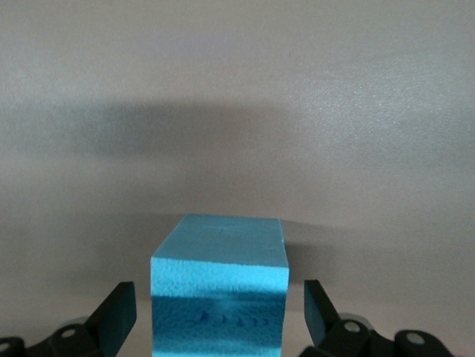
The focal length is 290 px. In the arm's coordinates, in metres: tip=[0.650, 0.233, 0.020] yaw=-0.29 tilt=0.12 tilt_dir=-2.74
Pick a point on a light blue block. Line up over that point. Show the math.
Light blue block: pixel (220, 294)
Going straight down, the gripper lands at: (220, 284)
Gap right in the image ≈ 0.006 m
Gap up in the image ≈ 0.018 m (as if seen from straight overhead; perspective puts the point's pixel below the landing spot)
Image right, in the arm's axes = (cos(yaw), sin(yaw)) = (cos(-0.29), sin(-0.29)) = (0.958, -0.286)
Image up, in the arm's axes = (-sin(yaw), cos(yaw)) = (0.286, 0.958)
Move = gap right × image right + gap up × image up = 0.006 × (0.958, -0.286) + 0.018 × (0.286, 0.958) = (0.011, 0.016) m
New position = tip + move = (0.650, 0.233) + (0.011, 0.016) = (0.661, 0.249) m
Length of the move = √(0.011² + 0.016²) = 0.019 m
Already lined up (within 0.02 m)? 0.019 < 0.02, so yes
